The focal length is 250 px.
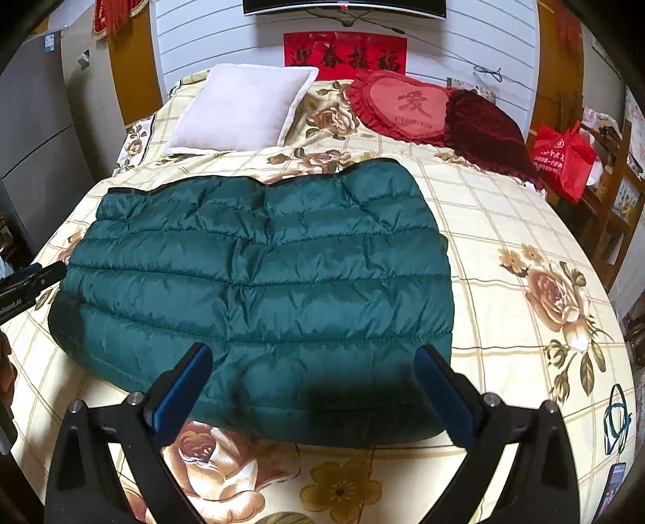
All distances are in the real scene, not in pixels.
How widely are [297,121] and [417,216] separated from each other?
0.691 metres

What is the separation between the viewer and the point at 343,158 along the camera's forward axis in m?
0.470

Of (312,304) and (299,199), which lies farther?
(299,199)

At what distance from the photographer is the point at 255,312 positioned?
16.1 cm

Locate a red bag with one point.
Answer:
(562,161)

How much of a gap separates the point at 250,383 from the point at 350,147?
2.288ft

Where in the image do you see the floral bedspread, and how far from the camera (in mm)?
(520,242), 310 mm

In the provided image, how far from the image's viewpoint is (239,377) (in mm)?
143

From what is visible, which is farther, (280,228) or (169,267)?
(280,228)

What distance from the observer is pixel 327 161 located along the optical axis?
0.503 metres

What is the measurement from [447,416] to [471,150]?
89.6cm

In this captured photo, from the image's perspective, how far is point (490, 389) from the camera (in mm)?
169

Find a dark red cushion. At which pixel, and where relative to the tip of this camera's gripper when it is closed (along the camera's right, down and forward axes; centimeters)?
[488,129], offset (67.9, -59.9, 51.1)

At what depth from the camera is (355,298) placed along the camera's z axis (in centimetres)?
16.3

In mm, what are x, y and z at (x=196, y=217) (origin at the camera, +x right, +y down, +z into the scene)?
(-102, -52, 199)

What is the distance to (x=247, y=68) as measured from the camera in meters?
0.575

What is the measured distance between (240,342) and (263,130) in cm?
62.9

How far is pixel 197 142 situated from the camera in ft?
1.973

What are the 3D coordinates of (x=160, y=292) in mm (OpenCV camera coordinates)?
(-113, 13, 159)

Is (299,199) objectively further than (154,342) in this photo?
Yes

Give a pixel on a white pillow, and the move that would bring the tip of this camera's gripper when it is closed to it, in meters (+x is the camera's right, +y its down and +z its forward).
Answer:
(246,109), offset (-0.186, -0.509, 0.439)

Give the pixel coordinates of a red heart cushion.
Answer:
[403,105]
